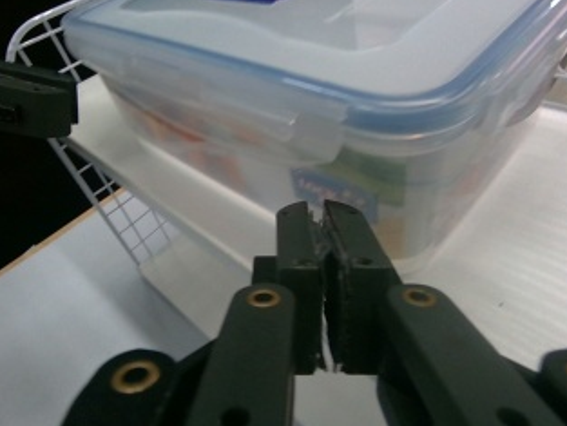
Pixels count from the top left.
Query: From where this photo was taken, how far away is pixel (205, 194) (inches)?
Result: ~7.0 in
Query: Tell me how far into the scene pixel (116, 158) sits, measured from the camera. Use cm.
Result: ~21.3 cm
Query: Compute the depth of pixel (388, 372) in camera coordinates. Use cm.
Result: ~6.8 cm
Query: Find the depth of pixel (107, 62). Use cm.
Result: ~16.9 cm
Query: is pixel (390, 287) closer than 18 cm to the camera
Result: yep
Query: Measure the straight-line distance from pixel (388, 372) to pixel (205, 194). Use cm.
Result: ~12.7 cm
